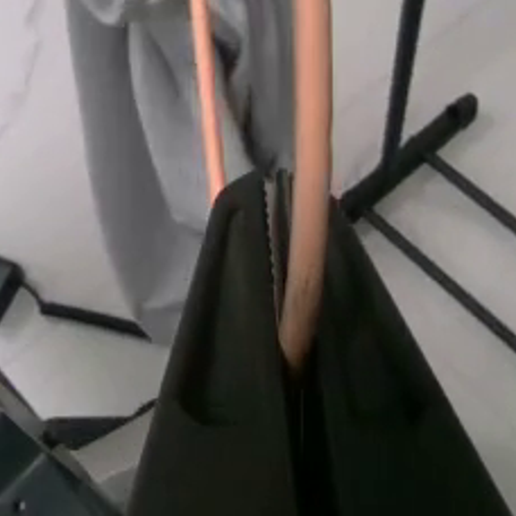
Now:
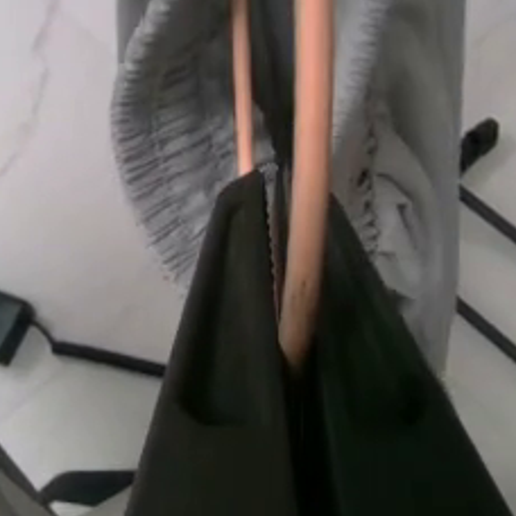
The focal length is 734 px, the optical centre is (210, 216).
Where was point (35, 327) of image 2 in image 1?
[24, 288]
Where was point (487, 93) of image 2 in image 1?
[465, 72]
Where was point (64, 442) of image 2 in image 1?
[52, 394]
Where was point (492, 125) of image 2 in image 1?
[471, 100]
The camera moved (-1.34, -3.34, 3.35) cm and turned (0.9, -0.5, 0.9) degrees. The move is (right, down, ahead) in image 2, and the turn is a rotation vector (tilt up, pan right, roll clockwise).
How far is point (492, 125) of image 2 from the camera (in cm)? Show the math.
Same point in image 1: (471, 100)
Lens distortion: small
With the camera's turn undone = (471, 100) rotated by (-0.9, 0.5, -0.9) degrees = (476, 107)
Parallax in y = 107 - 125 = -18 px
Pixels from centre = 107 - 216 = -109 px
Depth = (focal length * move down - pixels from centre * move ahead) / parallax = (734 * (-3.34) - (-109) * 3.35) / (-18) = (-2451.56 - (-365.15)) / (-18) = -2086.41 / (-18) = 115.9 cm
